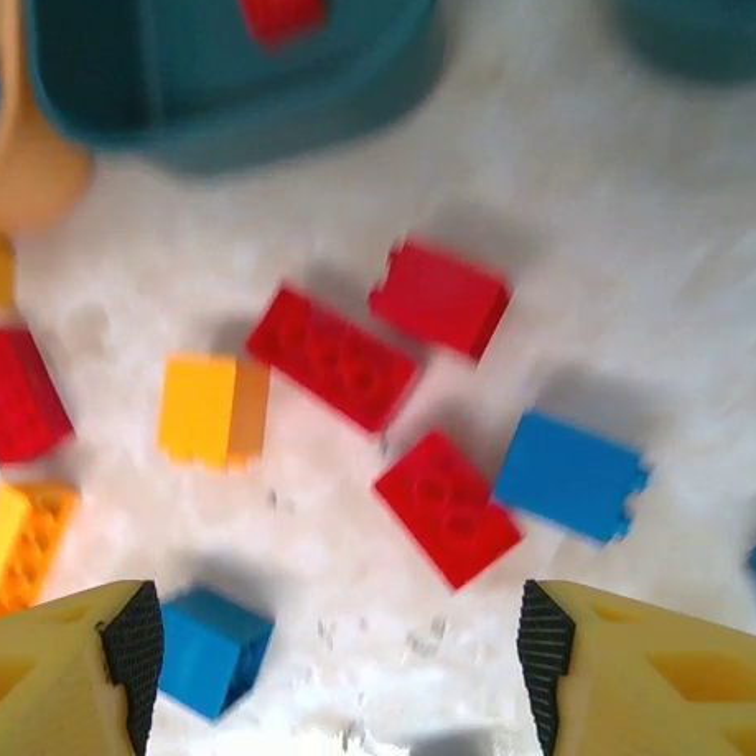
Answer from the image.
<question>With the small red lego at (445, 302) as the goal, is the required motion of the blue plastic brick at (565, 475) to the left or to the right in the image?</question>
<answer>left</answer>
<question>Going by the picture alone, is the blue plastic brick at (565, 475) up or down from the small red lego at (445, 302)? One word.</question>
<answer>down</answer>
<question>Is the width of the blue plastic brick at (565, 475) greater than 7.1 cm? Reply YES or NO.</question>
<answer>NO</answer>
